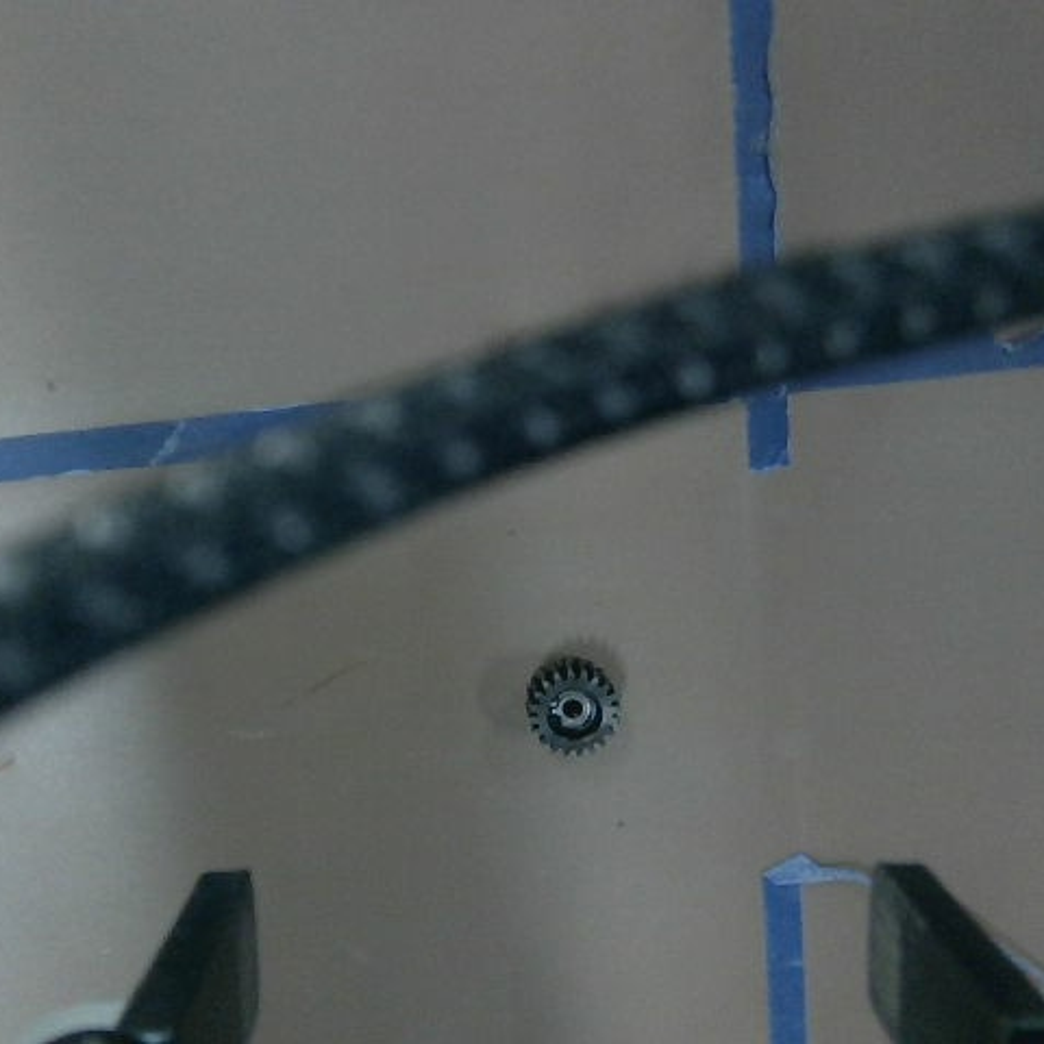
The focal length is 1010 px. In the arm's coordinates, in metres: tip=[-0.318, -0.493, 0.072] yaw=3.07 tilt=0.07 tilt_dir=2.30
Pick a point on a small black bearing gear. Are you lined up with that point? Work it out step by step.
Small black bearing gear: pixel (570, 697)
Spot straight below the gripper: (513, 701)
Error right in the picture ~ 0.014 m
Error up in the picture ~ 0.003 m
Picture right, in the arm's axes = (cos(yaw), sin(yaw)) = (cos(3.07), sin(3.07)) = (-0.997, 0.072)
Picture up, in the arm's axes = (-sin(yaw), cos(yaw)) = (-0.072, -0.997)
Move = error right * picture right + error up * picture up = 0.014 * (-0.997, 0.072) + 0.003 * (-0.072, -0.997) = (-0.014, -0.002) m
Target = tip + move = (-0.318, -0.493) + (-0.014, -0.002) = (-0.332, -0.495) m
Length of the move = sqrt((-0.014)**2 + (-0.002)**2) = 0.014 m
Lined up (within 0.02 m)? 0.014 < 0.02, so yes
